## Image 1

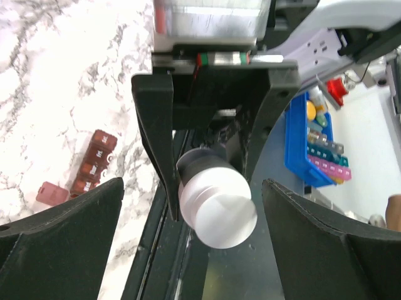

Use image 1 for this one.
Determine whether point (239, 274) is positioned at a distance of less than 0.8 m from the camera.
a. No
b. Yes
b.

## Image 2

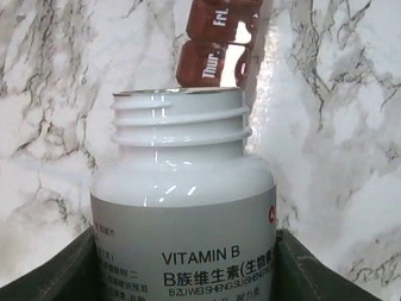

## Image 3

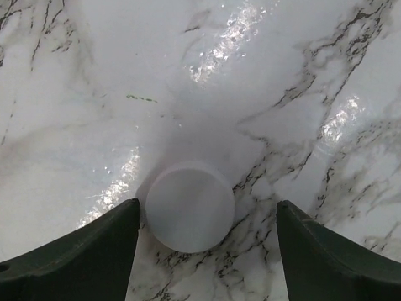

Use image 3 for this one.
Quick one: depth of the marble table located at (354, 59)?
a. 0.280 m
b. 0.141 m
b.

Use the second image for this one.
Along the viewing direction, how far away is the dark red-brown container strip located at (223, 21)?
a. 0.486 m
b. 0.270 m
b.

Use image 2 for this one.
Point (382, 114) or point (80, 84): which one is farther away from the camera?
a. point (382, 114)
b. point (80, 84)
b.

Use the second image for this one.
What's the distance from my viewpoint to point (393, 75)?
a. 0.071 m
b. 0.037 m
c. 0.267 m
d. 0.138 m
c.

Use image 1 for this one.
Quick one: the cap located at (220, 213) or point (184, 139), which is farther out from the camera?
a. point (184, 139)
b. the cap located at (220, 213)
a.

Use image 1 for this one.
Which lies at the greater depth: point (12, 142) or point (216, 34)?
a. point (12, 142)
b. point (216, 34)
a.

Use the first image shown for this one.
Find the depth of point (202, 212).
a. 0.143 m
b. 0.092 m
a.

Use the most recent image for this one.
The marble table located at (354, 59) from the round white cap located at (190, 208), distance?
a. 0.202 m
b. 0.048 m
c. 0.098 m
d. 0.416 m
c.

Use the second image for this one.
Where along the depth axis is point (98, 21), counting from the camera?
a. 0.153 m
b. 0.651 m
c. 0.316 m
c.

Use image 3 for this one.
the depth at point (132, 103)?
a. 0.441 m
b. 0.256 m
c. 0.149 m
c.

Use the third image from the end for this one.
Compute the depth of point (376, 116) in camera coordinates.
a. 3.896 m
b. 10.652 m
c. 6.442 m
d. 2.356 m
d.

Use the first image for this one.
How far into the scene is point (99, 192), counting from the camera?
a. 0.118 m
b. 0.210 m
a.

